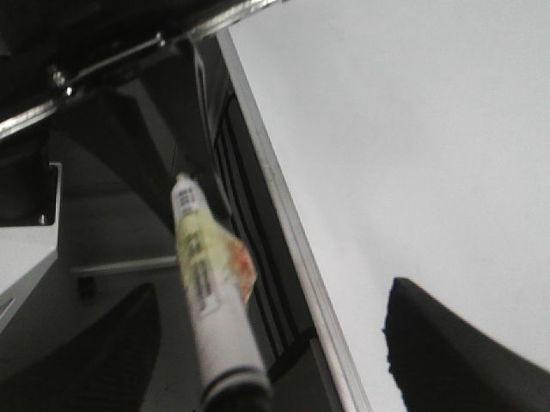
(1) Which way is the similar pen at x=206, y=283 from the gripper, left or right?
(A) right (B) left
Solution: (B) left
